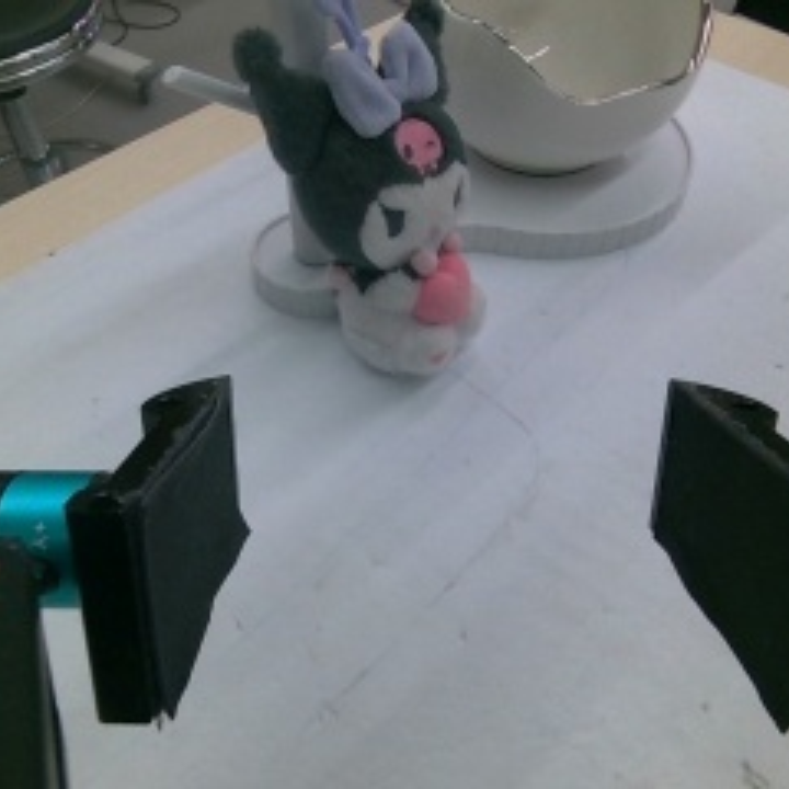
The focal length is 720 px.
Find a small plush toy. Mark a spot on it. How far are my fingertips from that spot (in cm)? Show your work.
Where the fingertips would meet: at (439, 442), depth ≈ 11.4 cm
Small plush toy: at (366, 143), depth ≈ 22.8 cm
Forward = object depth − fingertip depth = 22.8 − 11.4 = 11.4 cm
Right of the fingertips ≈ -1.3 cm
Down from the fingertips ≈ -8.8 cm
Distance = √(forward² + right² + down²) = √(11.4² + (-1.3)² + (-8.8)²) = 14.5 cm
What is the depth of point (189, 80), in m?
0.224
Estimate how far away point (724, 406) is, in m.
0.094
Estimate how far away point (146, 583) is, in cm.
7.3
